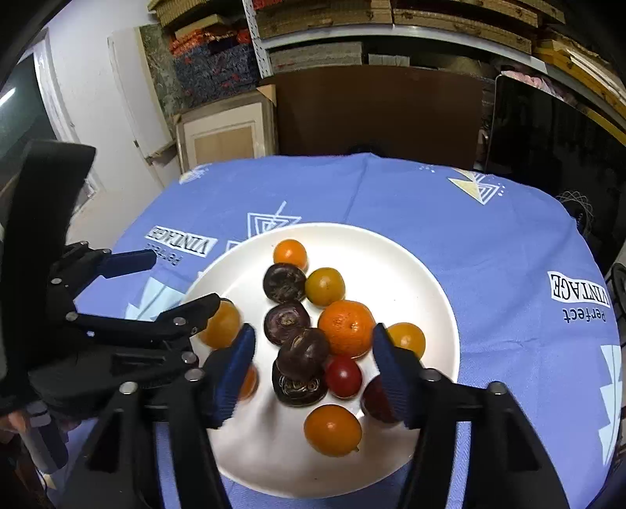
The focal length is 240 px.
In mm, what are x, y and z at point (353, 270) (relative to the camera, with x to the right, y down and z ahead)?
(40, 3, 243)

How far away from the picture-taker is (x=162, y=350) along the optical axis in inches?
3.61

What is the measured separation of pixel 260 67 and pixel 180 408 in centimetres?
116.7

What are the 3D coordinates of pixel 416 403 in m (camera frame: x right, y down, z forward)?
(0.034, 0.046, 0.066)

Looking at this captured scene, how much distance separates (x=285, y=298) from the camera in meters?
0.218

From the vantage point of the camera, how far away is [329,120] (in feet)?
2.756

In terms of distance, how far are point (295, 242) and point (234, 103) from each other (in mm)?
998

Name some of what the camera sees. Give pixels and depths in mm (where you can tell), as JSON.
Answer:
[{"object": "mandarin", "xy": [346, 328], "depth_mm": 169}, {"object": "white plate", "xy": [411, 266], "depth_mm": 211}, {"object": "blue cloth", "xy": [489, 235], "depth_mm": 248}, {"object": "dark screen", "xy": [548, 133]}]

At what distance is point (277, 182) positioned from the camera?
0.395m

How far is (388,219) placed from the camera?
294 mm

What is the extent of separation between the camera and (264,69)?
76.6 centimetres

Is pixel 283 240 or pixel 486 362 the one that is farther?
pixel 283 240

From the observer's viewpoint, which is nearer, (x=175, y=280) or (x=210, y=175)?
(x=175, y=280)

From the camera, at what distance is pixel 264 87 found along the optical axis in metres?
0.771

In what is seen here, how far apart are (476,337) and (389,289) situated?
0.324ft

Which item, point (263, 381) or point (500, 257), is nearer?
point (263, 381)

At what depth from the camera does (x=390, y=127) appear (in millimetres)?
775

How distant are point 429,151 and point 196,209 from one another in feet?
2.740
